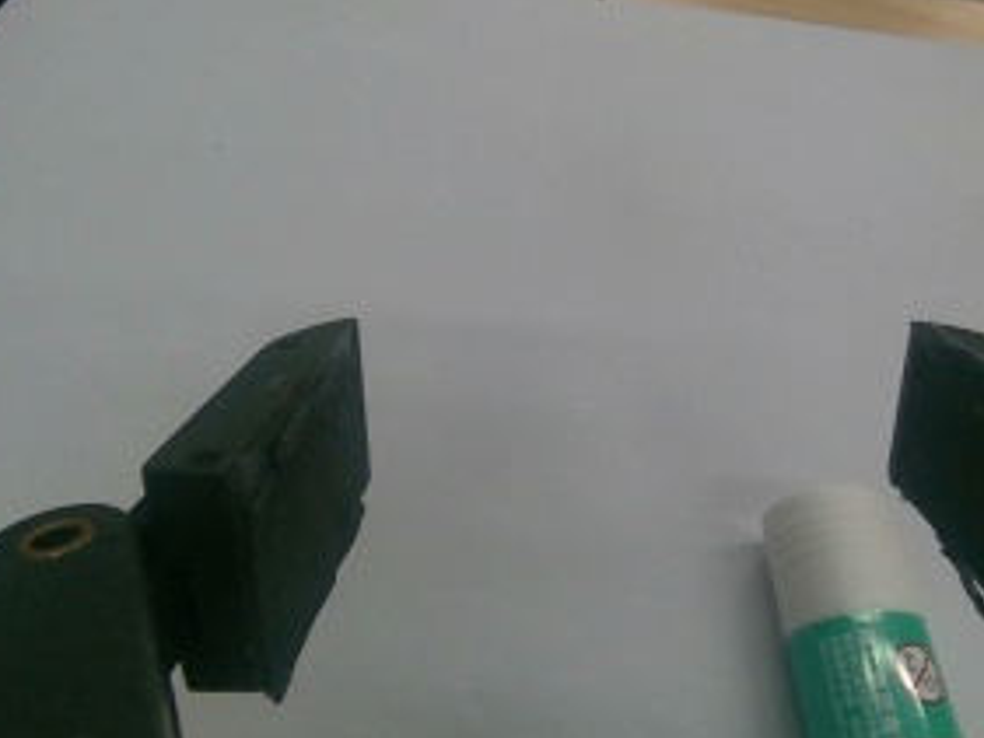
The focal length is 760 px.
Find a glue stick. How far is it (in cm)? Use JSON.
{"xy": [880, 729], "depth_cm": 12.6}
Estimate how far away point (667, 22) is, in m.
0.314
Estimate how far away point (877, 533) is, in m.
0.148
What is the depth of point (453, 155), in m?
0.236
